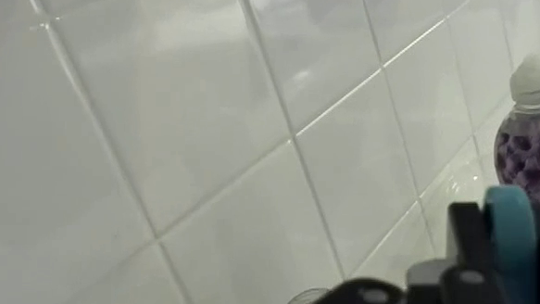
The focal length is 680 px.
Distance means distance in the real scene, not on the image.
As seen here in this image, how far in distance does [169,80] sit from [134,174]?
0.165 ft

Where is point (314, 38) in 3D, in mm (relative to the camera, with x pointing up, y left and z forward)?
(72, -29, 430)

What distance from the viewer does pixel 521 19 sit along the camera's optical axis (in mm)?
671

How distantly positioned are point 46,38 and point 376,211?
0.264 m

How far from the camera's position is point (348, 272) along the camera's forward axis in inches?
18.24

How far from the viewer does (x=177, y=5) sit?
35.4 centimetres

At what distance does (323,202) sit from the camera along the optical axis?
44.2 centimetres

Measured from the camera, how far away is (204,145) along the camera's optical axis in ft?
1.209

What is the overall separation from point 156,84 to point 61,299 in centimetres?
10.8

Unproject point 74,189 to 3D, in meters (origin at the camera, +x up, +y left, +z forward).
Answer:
(-0.017, 0.084, 0.315)

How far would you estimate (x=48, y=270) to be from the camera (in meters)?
0.307

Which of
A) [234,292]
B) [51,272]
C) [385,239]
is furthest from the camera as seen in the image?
[385,239]

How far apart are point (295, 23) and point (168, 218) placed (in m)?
0.144

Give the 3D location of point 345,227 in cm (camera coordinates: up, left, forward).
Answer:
(-5.1, -5.2, 45.9)

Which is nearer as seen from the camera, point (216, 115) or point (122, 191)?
point (122, 191)

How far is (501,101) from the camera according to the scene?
2.093 feet

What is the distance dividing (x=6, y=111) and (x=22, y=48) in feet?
0.088

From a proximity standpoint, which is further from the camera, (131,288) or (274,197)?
(274,197)

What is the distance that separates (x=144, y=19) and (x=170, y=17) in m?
0.016

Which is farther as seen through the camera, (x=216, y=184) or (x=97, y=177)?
(x=216, y=184)

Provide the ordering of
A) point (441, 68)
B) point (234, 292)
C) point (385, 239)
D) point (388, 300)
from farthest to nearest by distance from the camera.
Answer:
1. point (441, 68)
2. point (385, 239)
3. point (234, 292)
4. point (388, 300)

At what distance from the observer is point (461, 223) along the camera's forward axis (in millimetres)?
150

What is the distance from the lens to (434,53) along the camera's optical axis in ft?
1.776
